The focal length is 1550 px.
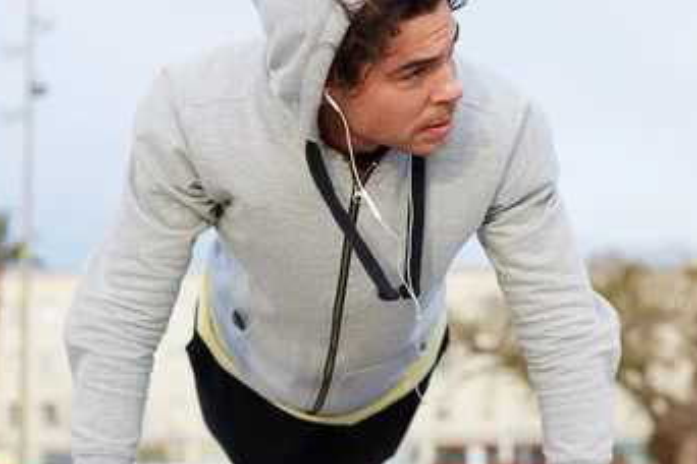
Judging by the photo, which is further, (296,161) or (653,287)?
(653,287)

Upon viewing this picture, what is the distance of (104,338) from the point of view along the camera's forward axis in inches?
126

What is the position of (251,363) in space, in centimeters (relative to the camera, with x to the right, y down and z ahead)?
(-24, 33, 391)

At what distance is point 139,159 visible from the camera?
10.7 ft

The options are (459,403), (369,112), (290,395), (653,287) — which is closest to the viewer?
(369,112)

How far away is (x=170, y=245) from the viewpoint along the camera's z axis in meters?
3.25

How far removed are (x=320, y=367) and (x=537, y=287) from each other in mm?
657

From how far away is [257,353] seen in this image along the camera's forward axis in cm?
381

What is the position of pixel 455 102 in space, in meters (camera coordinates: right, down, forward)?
(0.20, -0.24, 2.91)

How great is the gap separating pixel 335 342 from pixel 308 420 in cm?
61

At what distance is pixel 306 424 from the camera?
4.17m

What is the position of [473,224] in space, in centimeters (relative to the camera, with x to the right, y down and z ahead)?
(26, -1, 325)

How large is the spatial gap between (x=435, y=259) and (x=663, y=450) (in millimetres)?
35778

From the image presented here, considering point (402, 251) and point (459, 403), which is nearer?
point (402, 251)

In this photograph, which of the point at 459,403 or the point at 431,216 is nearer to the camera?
the point at 431,216

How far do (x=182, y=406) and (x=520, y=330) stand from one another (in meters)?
66.8

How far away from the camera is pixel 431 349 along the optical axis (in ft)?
13.3

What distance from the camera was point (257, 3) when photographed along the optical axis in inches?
119

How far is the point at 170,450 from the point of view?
69855 mm

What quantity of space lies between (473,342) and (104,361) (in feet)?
110

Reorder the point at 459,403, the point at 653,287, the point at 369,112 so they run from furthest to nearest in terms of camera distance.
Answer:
the point at 459,403, the point at 653,287, the point at 369,112

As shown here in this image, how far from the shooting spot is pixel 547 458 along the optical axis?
317cm

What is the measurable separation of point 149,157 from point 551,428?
3.31ft
